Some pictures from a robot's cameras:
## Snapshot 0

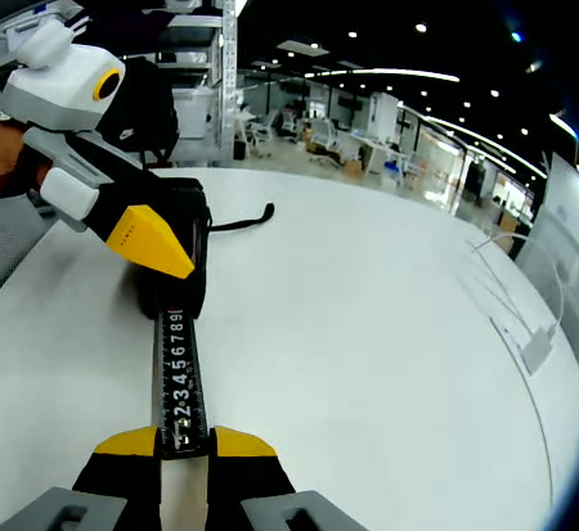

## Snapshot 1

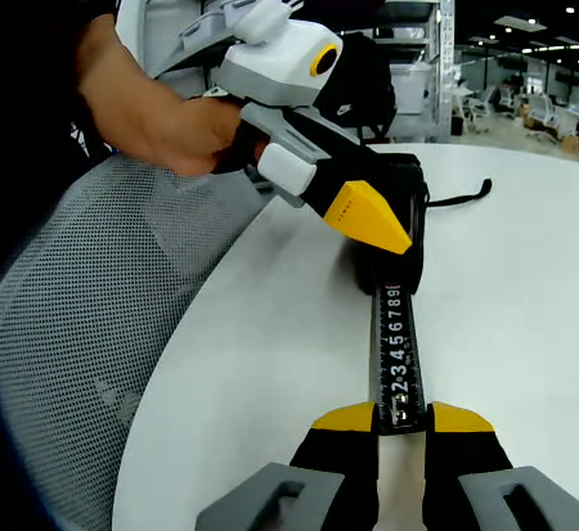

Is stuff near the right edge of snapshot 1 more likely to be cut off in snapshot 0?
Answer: no
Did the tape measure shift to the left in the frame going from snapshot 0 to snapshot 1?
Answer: no
